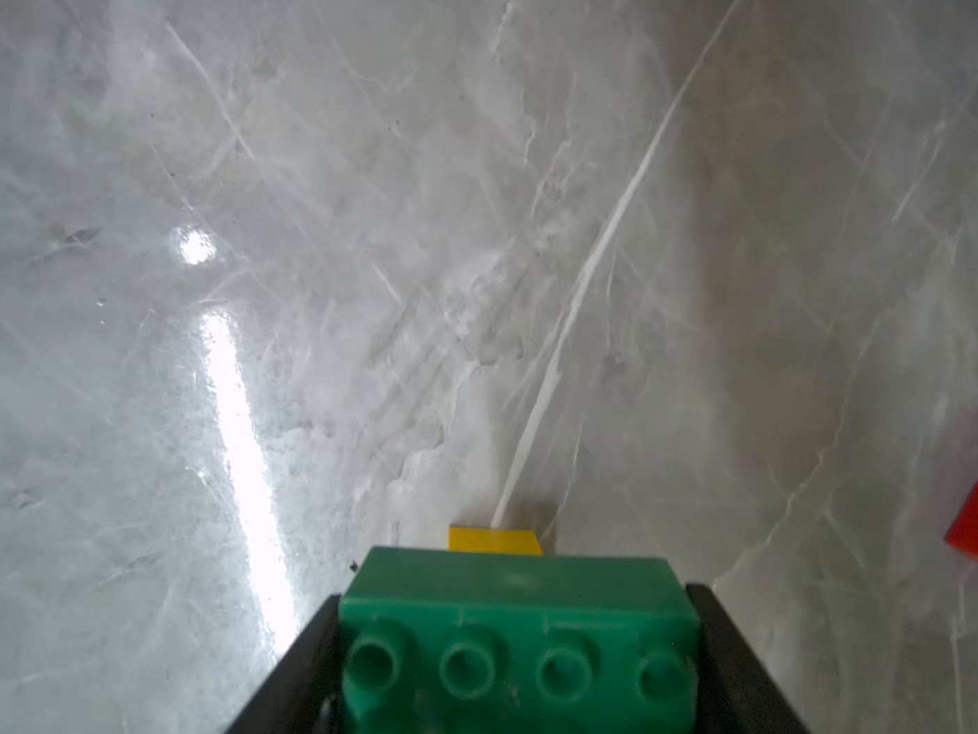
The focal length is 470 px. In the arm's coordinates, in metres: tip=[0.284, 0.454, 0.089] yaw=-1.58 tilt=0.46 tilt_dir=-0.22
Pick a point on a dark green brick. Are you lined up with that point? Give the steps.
Dark green brick: at (515, 636)
Where the gripper would land: (489, 623)
Error right in the picture ≈ 0.002 m
Error up in the picture ≈ 0.012 m (measured in the arm's xy plane; from this camera angle, the point appears below the landing spot)
Picture right, in the arm's axes = (cos(yaw), sin(yaw)) = (cos(-1.58), sin(-1.58)) = (-0.009, -1.000)
Picture up, in the arm's axes = (-sin(yaw), cos(yaw)) = (1.000, -0.009)
Move = error right × picture right + error up × picture up = 0.002 × (-0.009, -1.000) + 0.012 × (1.000, -0.009) = (0.012, -0.002) m
Goal = tip + move = (0.284, 0.454) + (0.012, -0.002) = (0.296, 0.452) m
Distance to move = √(0.012² + (-0.002)²) = 0.012 m
Lined up (within 0.02 m)? 0.012 < 0.02, so yes
